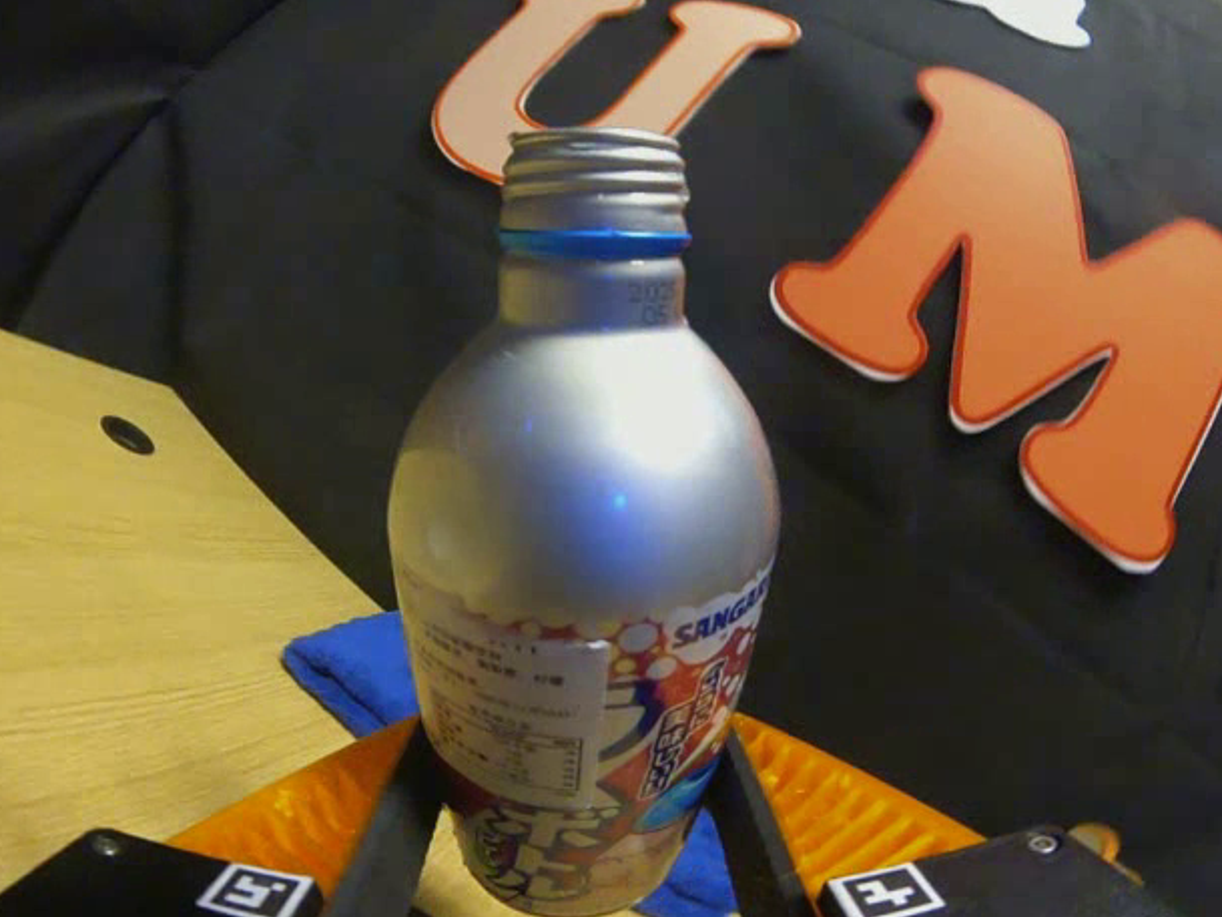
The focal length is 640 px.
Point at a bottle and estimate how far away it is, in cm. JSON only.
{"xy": [586, 478], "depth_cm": 7.6}
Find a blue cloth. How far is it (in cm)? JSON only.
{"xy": [346, 659], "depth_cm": 30.8}
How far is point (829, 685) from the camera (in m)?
0.377
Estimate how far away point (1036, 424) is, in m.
0.336
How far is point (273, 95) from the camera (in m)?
0.514
